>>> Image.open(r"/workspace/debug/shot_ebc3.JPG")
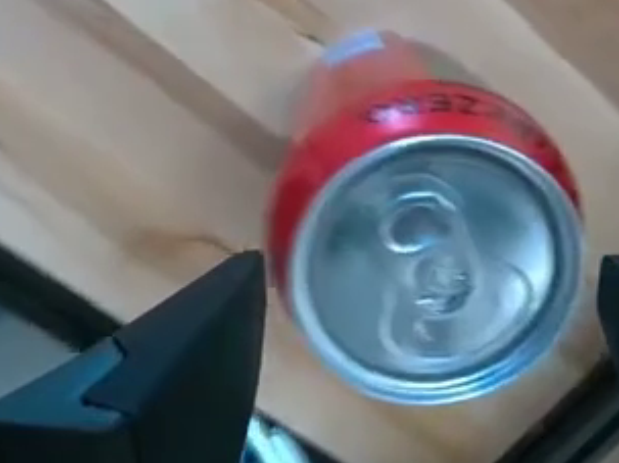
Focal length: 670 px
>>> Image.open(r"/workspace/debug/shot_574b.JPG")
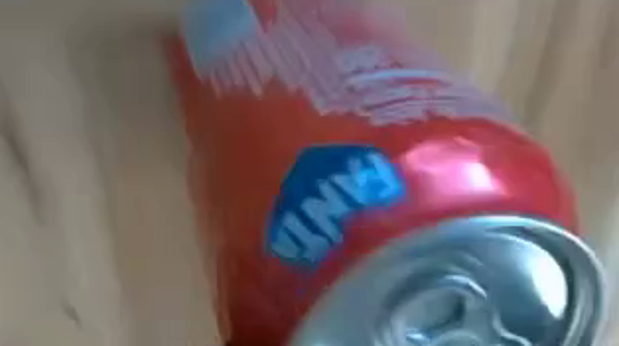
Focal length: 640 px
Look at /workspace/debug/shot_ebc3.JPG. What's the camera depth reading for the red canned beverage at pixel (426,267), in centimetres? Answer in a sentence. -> Along the camera's viewing axis, the red canned beverage at pixel (426,267) is 12.1 cm out.
